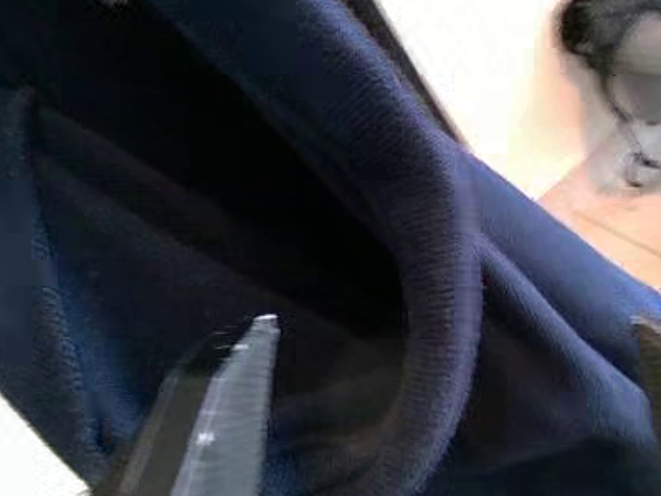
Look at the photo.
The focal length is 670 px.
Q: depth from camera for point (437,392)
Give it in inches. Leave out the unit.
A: 3.6
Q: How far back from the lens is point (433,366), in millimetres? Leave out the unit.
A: 92
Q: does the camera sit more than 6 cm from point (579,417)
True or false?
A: true
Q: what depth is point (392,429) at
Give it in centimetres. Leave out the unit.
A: 9.5
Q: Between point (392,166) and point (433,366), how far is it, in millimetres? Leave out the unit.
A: 28
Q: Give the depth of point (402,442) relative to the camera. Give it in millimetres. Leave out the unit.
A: 94
